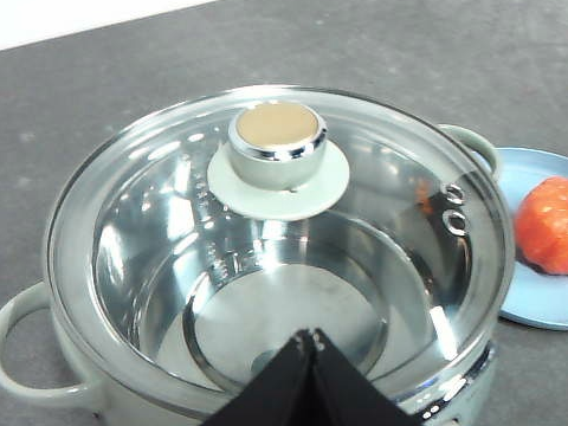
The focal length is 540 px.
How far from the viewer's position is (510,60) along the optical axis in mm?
654

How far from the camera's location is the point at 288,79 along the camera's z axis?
63.6 centimetres

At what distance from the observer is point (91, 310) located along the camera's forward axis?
0.254 meters

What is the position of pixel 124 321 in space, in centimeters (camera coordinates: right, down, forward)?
(-8.3, 5.7, 28.3)

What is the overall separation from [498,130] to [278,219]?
1.306 ft

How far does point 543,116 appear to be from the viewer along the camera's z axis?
57.4 cm

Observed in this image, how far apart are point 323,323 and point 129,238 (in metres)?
0.145

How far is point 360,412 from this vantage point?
0.088m

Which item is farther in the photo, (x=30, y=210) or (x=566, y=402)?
(x=30, y=210)

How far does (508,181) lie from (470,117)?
109 mm

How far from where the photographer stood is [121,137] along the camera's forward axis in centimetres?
33.4

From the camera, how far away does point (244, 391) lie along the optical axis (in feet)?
0.318

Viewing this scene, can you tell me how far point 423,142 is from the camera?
333 millimetres

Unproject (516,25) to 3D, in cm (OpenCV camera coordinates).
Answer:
(30.9, -25.0, 71.8)

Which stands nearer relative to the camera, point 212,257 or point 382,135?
point 382,135

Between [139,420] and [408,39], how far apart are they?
60.0 centimetres

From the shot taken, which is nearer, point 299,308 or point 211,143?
point 211,143

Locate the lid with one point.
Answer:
[276,225]
